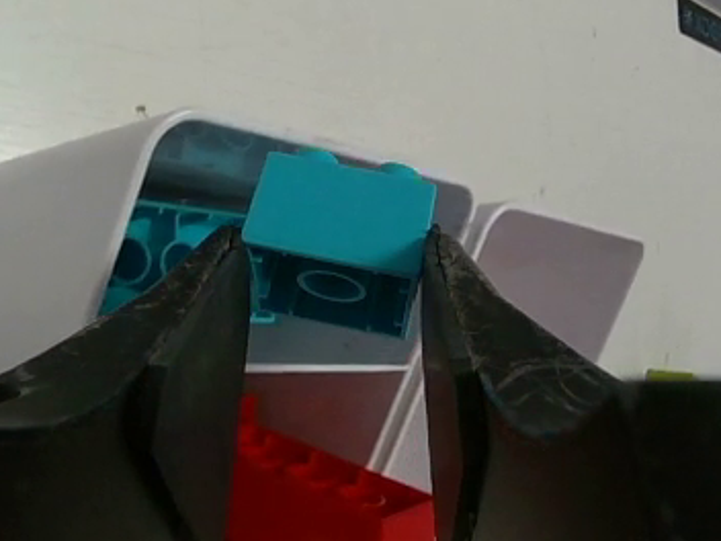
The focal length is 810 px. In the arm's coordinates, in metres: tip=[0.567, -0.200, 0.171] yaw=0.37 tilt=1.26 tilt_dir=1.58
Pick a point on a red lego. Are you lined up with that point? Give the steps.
Red lego: pixel (347, 529)
Going straight down, the gripper lands at: (336, 249)
Offset right in the image: about 0.032 m
Offset up in the image: about -0.059 m
Image right, in the arm's axes = (cos(yaw), sin(yaw)) = (cos(0.37), sin(0.37)) = (0.932, 0.362)
Image up, in the arm's axes = (-sin(yaw), cos(yaw)) = (-0.362, 0.932)
Move = offset right * image right + offset up * image up = 0.032 * (0.932, 0.362) + (-0.059) * (-0.362, 0.932) = (0.051, -0.043) m
Target = tip + move = (0.567, -0.200) + (0.051, -0.043) = (0.618, -0.243) m
Distance to move = sqrt(0.051^2 + (-0.043)^2) = 0.067 m
Lined up (within 0.02 m)? 0.067 >= 0.02, so no
